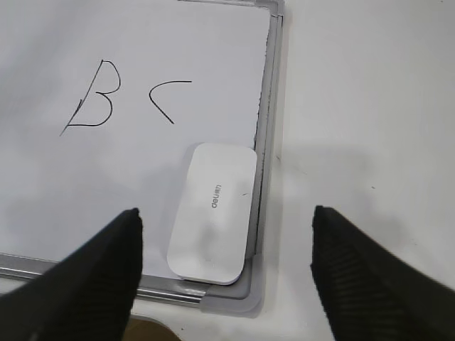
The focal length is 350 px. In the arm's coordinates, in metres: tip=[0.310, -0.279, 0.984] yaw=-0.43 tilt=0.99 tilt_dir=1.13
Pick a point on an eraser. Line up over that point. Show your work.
Eraser: at (213, 213)
Where the gripper would land: (217, 317)
Gap right in the image ≈ -0.004 m
Gap up in the image ≈ 0.075 m
Image right, in the arm's axes = (cos(yaw), sin(yaw)) = (cos(-0.43), sin(-0.43)) = (0.909, -0.417)
Image up, in the arm's axes = (-sin(yaw), cos(yaw)) = (0.417, 0.909)
Move = gap right × image right + gap up × image up = -0.004 × (0.909, -0.417) + 0.075 × (0.417, 0.909) = (0.028, 0.070) m
Goal = tip + move = (0.310, -0.279) + (0.028, 0.070) = (0.338, -0.209) m
Length of the move = √(0.028² + 0.070²) = 0.075 m
Already lined up (within 0.02 m)? 0.075 ≥ 0.02, so no
